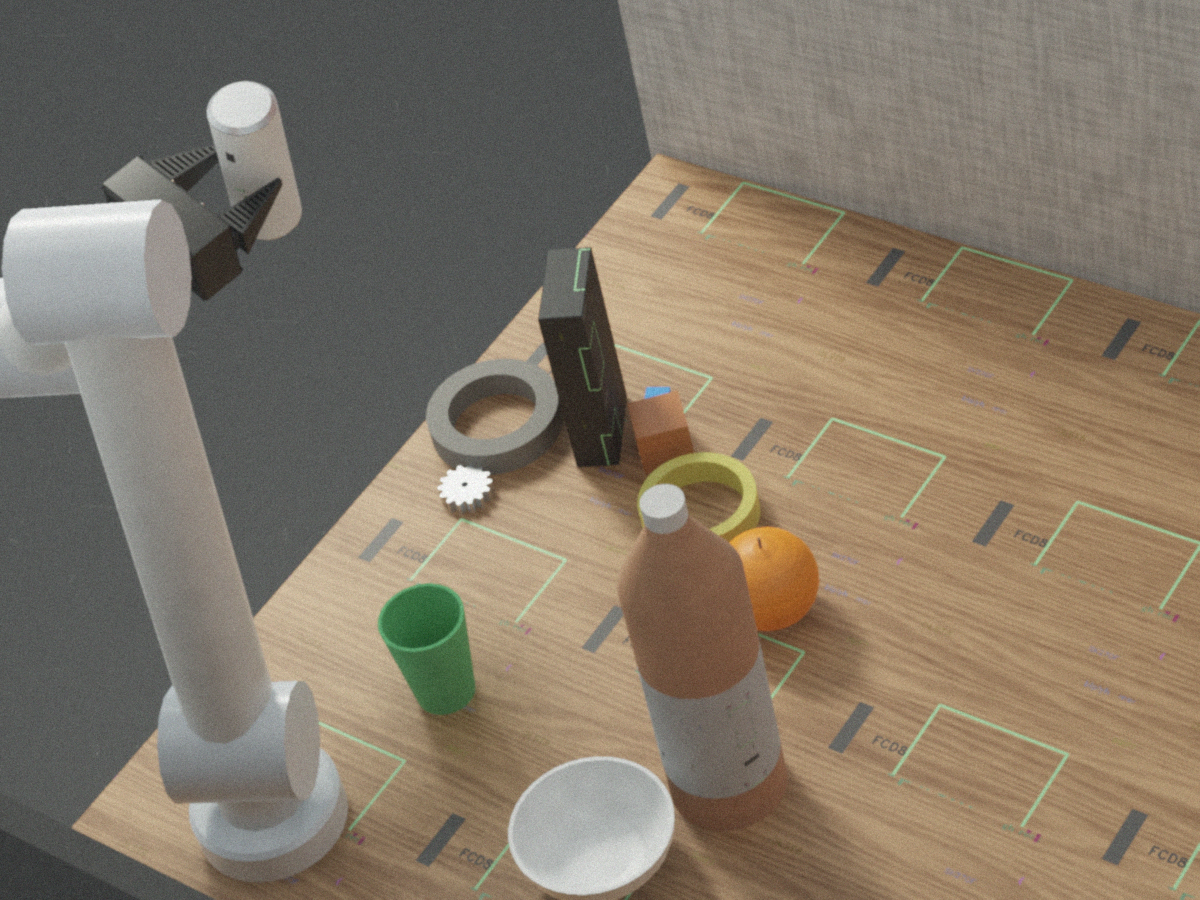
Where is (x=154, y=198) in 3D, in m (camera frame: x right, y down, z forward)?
(-0.335, -0.189, 2.122)

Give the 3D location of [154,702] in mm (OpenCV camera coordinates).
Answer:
(-531, 301, 3362)

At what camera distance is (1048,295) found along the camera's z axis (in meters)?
2.38

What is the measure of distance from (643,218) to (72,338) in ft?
2.70

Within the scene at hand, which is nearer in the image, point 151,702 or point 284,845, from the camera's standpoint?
point 284,845

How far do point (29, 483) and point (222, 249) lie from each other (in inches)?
64.08

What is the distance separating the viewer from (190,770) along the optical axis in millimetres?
2033

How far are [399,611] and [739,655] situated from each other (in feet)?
1.10

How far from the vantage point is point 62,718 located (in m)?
3.37

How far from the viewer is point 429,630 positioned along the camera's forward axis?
7.168 ft

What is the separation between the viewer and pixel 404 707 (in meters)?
2.19

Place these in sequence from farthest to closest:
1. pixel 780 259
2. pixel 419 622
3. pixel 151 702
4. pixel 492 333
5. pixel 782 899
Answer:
pixel 492 333, pixel 151 702, pixel 780 259, pixel 419 622, pixel 782 899

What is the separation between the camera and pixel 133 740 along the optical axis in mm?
3327

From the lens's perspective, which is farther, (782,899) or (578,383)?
(578,383)

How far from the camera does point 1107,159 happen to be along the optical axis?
2.28 meters

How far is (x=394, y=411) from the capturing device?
3.63 meters

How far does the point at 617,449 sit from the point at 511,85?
181.3 cm

